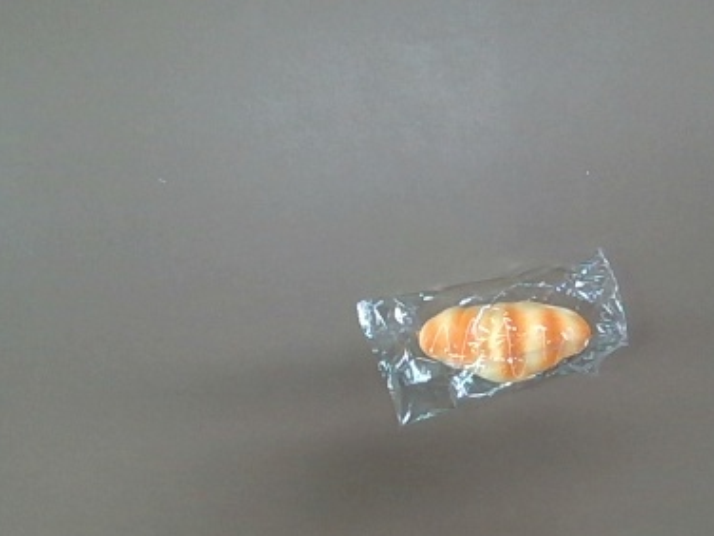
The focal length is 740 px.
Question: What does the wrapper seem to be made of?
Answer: It seems to be made of thin, clear plastic.

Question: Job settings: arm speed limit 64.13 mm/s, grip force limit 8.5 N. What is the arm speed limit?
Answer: The arm speed limit is 64.13 mm/s.

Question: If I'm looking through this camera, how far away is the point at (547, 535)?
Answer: 58.4 centimetres

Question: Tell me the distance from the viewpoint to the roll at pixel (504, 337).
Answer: 54.8 centimetres

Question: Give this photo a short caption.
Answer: Wrapped bread roll on a plain surface

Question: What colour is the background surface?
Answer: Greyish brown

